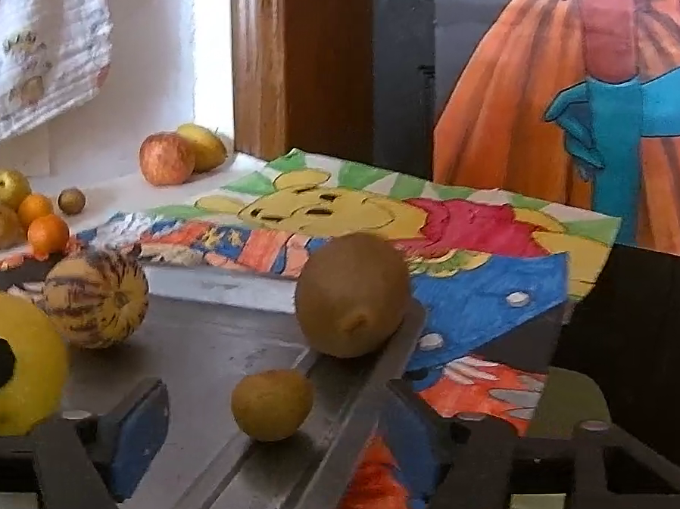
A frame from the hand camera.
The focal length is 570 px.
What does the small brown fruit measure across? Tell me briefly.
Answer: 0.029 metres
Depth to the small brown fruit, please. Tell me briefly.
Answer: Roughly 0.192 metres.
